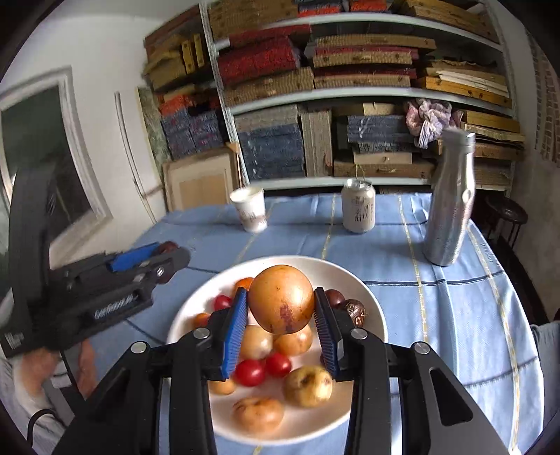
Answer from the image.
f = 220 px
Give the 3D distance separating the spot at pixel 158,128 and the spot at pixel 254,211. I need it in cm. 146.1 cm
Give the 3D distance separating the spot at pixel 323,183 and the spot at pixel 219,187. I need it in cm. 64.2 cm
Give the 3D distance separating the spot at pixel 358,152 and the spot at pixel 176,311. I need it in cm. 113.7 cm
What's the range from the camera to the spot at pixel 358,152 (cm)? 107.1 cm
